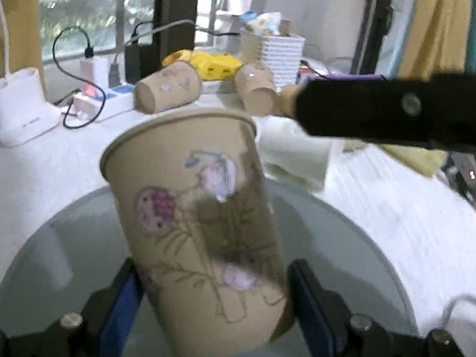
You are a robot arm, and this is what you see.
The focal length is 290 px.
If a vertical line swept across the image from left to right, which would it hit last: the tan paper cup at <185, 175> or the desk lamp at <20, 109>? the tan paper cup
If a flash went off at the camera, which object would its light reach last, the desk lamp at <20, 109> or the tan paper cup at <185, 175>? the desk lamp
If the arm must grab whichever item is horizontally nearer the right edge of the image, which does it take, the desk lamp at <20, 109> or the tan paper cup at <185, 175>? the tan paper cup
